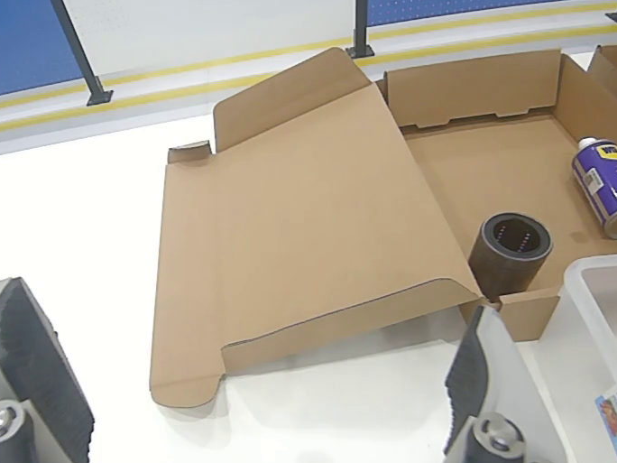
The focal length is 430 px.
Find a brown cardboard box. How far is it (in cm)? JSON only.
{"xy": [307, 235], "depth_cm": 39.8}
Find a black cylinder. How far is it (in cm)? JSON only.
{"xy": [511, 247], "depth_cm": 33.9}
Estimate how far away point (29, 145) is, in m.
2.22
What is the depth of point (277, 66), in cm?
226.2
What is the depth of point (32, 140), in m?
2.25
